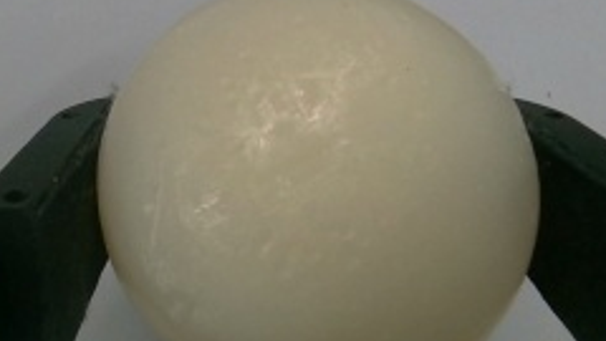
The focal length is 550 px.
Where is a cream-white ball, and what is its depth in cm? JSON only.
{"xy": [321, 180], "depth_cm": 6.8}
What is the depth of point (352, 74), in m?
0.073
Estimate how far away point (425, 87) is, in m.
0.073
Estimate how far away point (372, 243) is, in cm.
6.6
